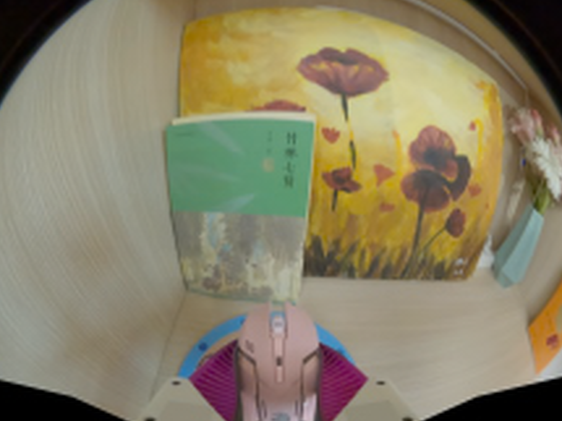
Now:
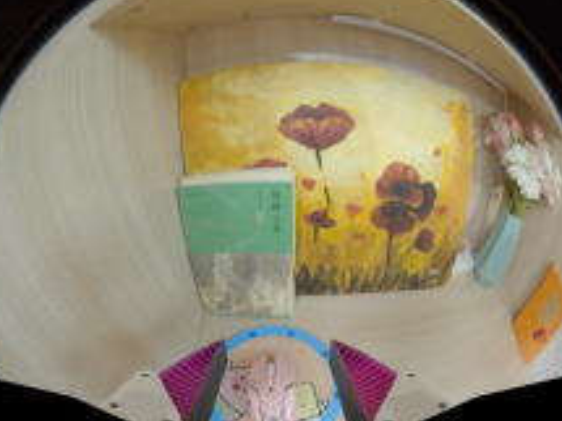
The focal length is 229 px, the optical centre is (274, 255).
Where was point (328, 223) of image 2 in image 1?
[350, 186]
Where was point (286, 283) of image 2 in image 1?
[293, 258]
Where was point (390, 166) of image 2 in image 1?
[426, 128]
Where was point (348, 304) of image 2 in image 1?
[365, 292]
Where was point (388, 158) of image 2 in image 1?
[423, 120]
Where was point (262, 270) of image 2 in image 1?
[264, 238]
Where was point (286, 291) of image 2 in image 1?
[292, 268]
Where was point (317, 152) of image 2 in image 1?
[343, 100]
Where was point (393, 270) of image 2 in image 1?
[419, 254]
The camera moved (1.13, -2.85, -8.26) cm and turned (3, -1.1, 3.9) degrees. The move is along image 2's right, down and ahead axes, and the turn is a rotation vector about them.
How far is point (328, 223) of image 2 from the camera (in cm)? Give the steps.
In image 1: (350, 186)
Lens distortion: too large to triangulate
Depth ≈ 35.3 cm
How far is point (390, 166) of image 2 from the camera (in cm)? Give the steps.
In image 1: (426, 128)
Lens distortion: too large to triangulate
Depth ≈ 29.5 cm
